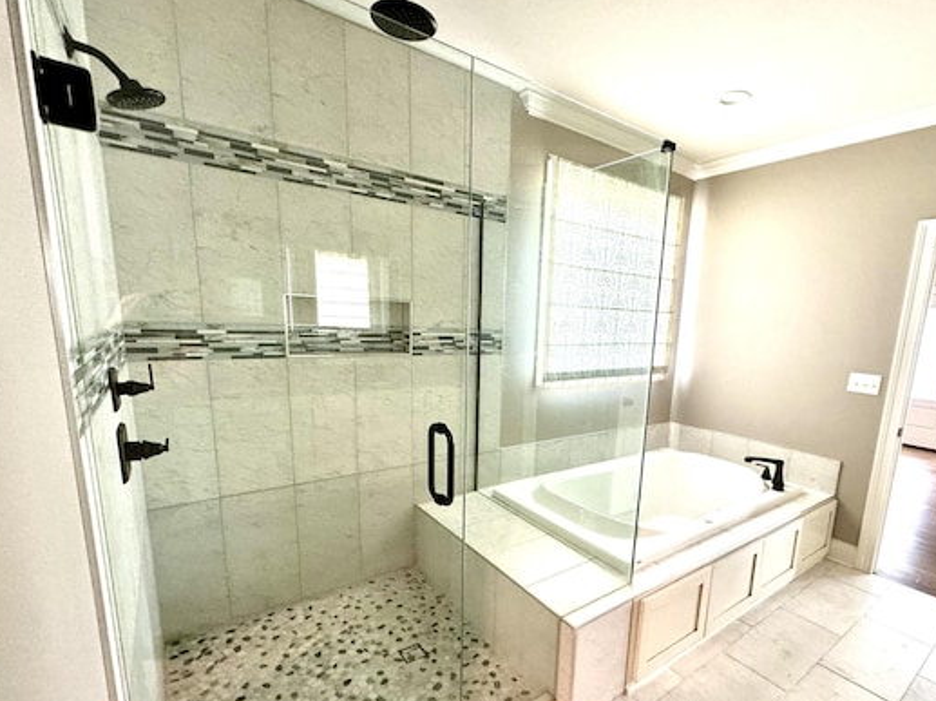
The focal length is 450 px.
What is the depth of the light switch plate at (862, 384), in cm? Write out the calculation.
Edge pixels: (847, 382), (881, 386)
Actual span ~ 20.7 cm
Span in the image = sqrt((881 - 847)**2 + (386 - 382)**2) = 34 px
Depth = focal length * actual span / span in the image = 450 * 20.7 / 34 = 274.0 cm
